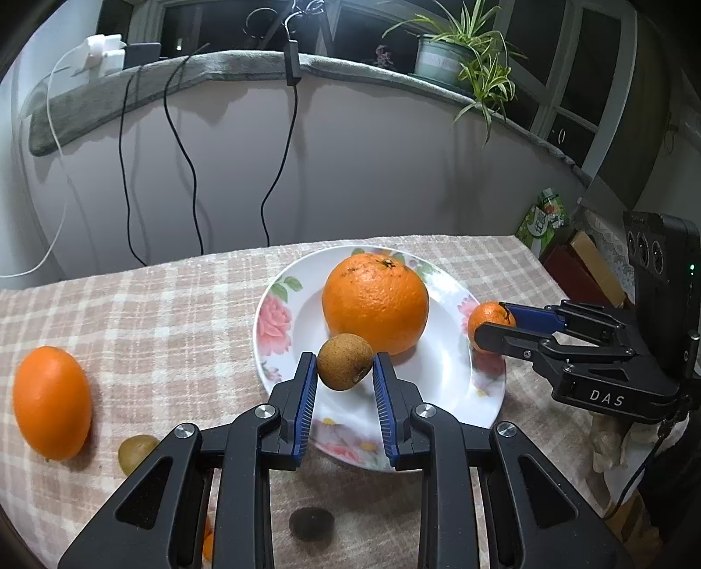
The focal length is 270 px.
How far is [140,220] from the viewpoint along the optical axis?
0.33m

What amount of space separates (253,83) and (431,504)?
413mm

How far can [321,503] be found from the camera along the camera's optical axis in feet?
0.39

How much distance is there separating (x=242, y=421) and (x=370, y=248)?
0.612ft

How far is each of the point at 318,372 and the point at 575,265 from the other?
0.84 meters

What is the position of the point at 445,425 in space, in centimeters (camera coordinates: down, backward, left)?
(4.1, -7.1, -3.1)

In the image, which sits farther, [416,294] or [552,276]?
[552,276]

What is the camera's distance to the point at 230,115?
28.5cm

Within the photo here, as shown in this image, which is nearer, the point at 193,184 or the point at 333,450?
the point at 333,450

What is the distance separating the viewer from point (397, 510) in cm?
12.0

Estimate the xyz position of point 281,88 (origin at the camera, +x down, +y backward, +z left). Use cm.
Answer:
(-27.4, -28.1, 8.6)

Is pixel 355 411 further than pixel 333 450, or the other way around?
pixel 355 411

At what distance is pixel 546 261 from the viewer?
2.196ft

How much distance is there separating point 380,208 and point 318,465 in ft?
1.51

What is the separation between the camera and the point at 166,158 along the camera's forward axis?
28.7cm

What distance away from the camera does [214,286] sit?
214 millimetres

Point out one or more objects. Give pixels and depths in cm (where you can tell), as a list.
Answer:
- small brown round fruit [345, 361]: 11.6 cm
- green fruit [136, 451]
- dark fruit [311, 523]
- big orange [375, 302]: 15.6 cm
- white floral plate [281, 315]: 17.6 cm
- small stemmed mandarin [490, 316]: 16.2 cm

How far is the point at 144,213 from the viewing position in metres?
0.33
